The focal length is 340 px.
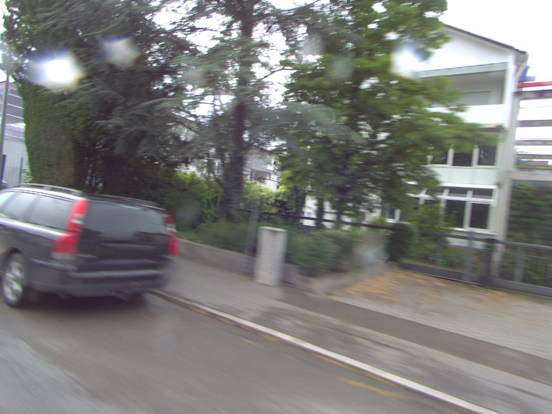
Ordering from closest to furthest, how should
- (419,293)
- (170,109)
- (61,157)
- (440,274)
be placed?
(170,109) < (419,293) < (440,274) < (61,157)

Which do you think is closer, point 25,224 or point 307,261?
point 25,224

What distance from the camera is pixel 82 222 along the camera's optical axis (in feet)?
13.4

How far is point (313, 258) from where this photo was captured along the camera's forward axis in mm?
6378

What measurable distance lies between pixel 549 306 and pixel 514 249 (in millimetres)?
3268

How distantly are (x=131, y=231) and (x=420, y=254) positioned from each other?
11.6 m

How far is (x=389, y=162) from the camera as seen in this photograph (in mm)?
9049

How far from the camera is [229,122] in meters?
6.52

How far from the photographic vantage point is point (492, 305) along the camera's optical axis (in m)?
7.41

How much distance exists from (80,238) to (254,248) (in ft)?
12.8

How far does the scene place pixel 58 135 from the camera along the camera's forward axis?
1123 cm

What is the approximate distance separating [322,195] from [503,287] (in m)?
6.21

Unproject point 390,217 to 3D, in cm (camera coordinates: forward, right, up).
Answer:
(1805, 616, -56)

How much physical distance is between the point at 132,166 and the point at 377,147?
8557mm

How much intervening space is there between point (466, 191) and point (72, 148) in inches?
624

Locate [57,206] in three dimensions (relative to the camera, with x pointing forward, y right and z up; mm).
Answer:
(4200, -2604, 4)

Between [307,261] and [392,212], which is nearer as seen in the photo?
[307,261]

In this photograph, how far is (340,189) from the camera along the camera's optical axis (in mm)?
10640

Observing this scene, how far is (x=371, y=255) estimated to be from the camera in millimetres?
8737

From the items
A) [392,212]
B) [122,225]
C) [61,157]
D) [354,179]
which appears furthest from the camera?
[392,212]

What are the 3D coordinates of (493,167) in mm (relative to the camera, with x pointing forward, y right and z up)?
(14957, 9851, 1727)

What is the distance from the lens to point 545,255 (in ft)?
34.6

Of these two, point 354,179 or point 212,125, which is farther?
point 354,179
